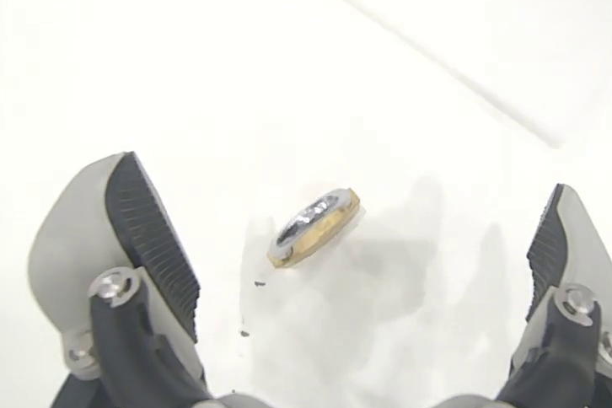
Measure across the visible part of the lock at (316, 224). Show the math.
Real size ≈ 5.1 cm
Endpoints: (268, 259), (357, 196)
Size in the image = √((357 - 268)² + (259 - 196)²) = 109 px
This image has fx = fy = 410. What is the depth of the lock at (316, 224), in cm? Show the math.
Depth = focal length · real size / size in the image = 410 · 5.1 / 109 = 19.2 cm
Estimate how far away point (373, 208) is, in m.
0.204
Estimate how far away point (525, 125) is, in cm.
21.7
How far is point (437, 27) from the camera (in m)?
0.228
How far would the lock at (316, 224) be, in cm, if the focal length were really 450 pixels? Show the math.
Depth = focal length · real size / size in the image = 450 · 5.1 / 109 = 21.1 cm
